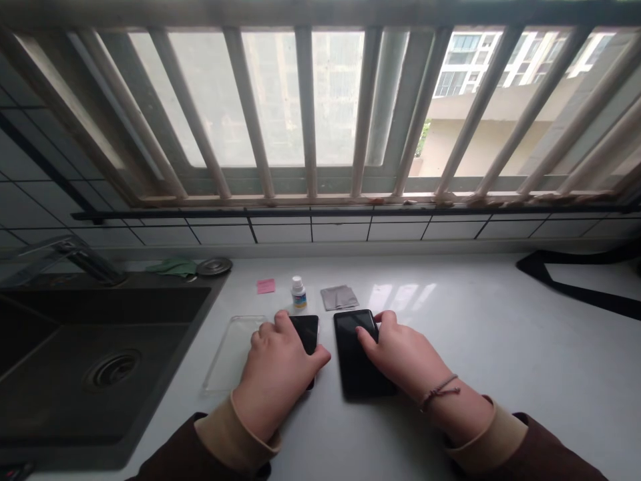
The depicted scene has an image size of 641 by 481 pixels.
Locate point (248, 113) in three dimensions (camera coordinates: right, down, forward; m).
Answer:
(-0.126, -0.297, 0.379)

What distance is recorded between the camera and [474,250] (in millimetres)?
592

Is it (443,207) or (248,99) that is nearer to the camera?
(248,99)

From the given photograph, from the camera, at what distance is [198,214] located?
0.513 meters

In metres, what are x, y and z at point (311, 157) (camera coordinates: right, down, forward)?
(-0.019, -0.222, 0.434)

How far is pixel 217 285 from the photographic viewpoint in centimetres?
51.5

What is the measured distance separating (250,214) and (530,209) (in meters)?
0.683

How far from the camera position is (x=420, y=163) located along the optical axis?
8.900 ft

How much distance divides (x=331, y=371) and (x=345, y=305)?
154 millimetres

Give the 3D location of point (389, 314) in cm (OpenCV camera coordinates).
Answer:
(12.1, 17.2, 37.0)

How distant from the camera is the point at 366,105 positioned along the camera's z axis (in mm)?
365

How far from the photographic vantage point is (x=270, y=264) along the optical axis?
583 mm

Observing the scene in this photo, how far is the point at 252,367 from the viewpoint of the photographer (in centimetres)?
27.7

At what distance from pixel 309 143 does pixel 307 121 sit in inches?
1.75

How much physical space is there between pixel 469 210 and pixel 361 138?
0.348 metres

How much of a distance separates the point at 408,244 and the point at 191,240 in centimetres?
59.2

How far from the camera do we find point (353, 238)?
1.886ft

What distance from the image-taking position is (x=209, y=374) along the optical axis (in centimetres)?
33.6

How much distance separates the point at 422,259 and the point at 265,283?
424 mm
